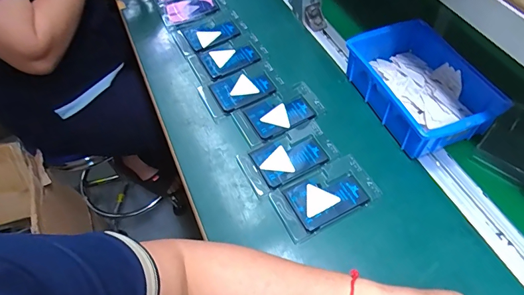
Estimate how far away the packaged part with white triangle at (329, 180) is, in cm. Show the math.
Edge pixels: (281, 220), (366, 172)
Real span ≈ 12.5 cm
Span in the image = √((366 − 281)² + (220 − 172)²) = 98 px
Focal length ≈ 370 px
Depth = focal length × real span ÷ span in the image = 370 × 12.5 ÷ 98 = 47.2 cm
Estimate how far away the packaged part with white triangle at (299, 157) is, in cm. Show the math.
Edge pixels: (246, 177), (325, 136)
Real span ≈ 12.5 cm
Span in the image = √((325 − 246)² + (177 − 136)²) = 89 px
Depth = focal length × real span ÷ span in the image = 370 × 12.5 ÷ 89 = 52.0 cm
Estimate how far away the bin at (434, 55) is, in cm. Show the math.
Edge pixels: (368, 31), (470, 138)
Real span ≈ 21.2 cm
Span in the image = √((470 − 368)² + (138 − 31)²) = 148 px
Depth = focal length × real span ÷ span in the image = 370 × 21.2 ÷ 148 = 53.0 cm
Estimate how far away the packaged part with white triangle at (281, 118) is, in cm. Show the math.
Edge pixels: (241, 130), (314, 95)
Real span ≈ 12.3 cm
Span in the image = √((314 − 241)² + (130 − 95)²) = 81 px
Depth = focal length × real span ÷ span in the image = 370 × 12.3 ÷ 81 = 56.2 cm
